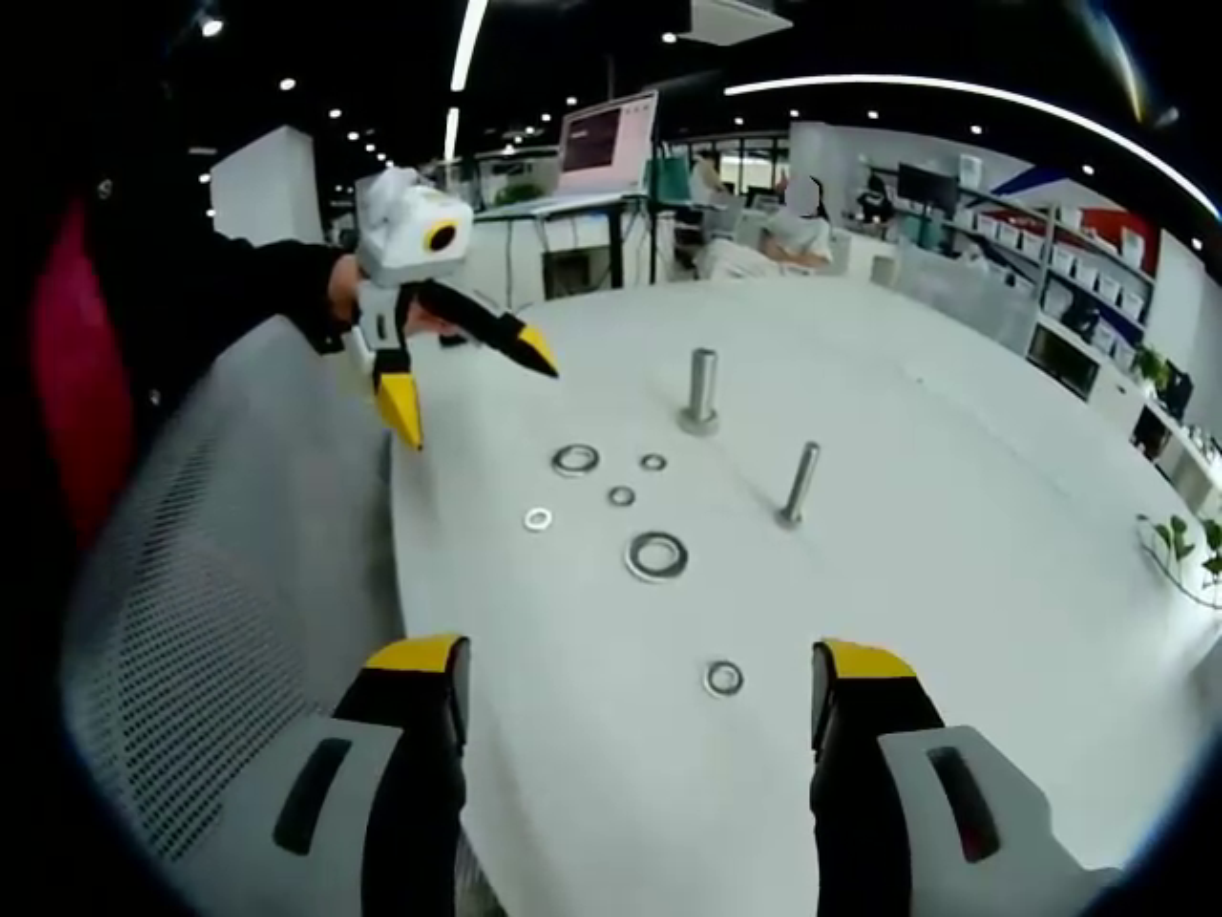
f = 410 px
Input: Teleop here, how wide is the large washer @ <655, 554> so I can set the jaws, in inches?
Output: 1.4 in
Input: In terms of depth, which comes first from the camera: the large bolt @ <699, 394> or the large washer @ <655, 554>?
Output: the large washer
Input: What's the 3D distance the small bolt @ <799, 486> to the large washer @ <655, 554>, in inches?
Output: 3.7 in
